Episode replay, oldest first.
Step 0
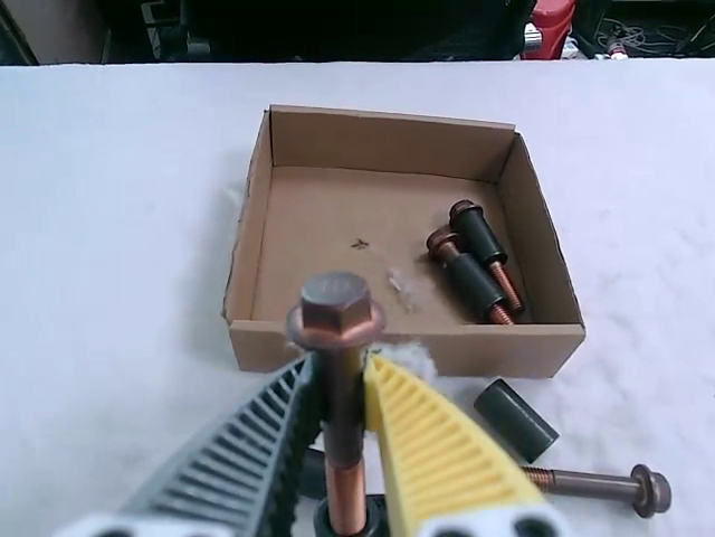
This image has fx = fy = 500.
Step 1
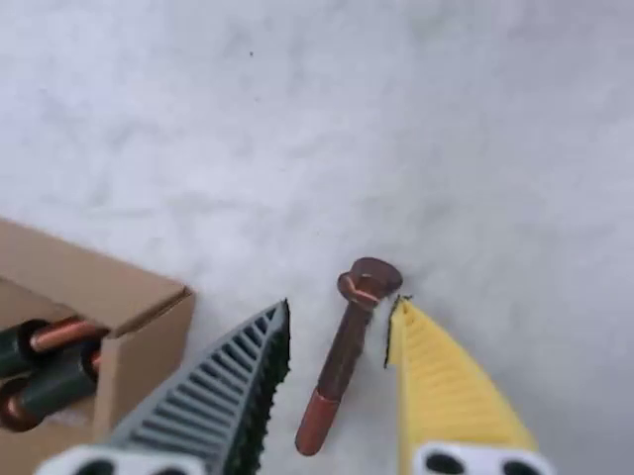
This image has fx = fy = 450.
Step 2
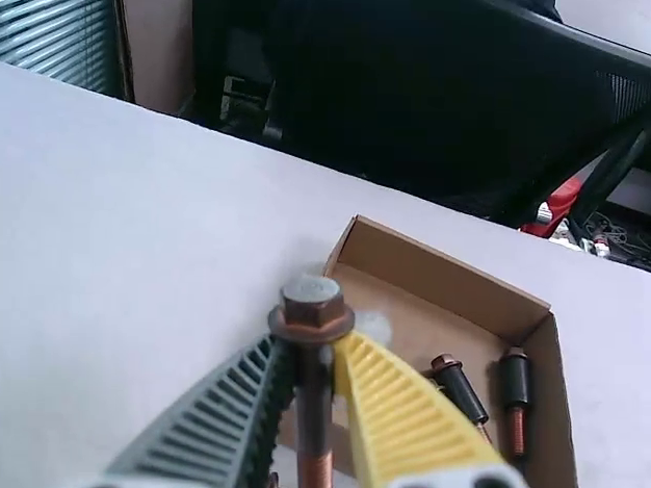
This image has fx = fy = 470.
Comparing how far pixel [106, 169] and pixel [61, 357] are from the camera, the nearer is pixel [61, 357].
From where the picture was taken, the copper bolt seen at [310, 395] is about 127 mm away.
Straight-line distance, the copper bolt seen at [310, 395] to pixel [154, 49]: 1290 mm.
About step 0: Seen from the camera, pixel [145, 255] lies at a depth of 288 mm.
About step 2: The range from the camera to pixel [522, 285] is 423 mm.
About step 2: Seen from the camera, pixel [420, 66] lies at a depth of 575 mm.
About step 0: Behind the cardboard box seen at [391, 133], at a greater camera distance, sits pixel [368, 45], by 334 mm.
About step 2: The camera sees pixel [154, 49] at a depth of 1215 mm.
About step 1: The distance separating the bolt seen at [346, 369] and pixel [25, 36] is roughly 165 mm.
